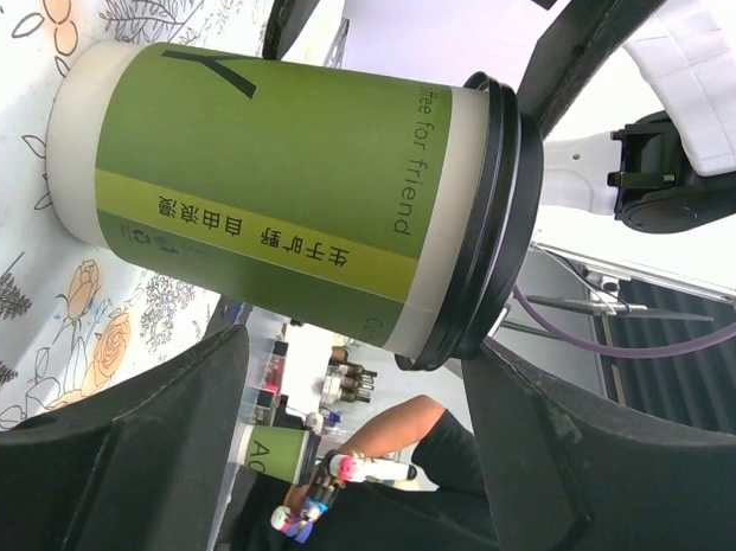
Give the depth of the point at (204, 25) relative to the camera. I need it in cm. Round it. Around 19 centimeters.
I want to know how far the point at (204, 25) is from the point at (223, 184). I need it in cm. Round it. Around 12 centimeters.
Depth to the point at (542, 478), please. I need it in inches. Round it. Around 3 inches.
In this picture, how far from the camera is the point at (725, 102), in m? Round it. Around 0.30 meters.
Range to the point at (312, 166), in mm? Around 105 millimeters.
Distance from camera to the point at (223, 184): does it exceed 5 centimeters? Yes.
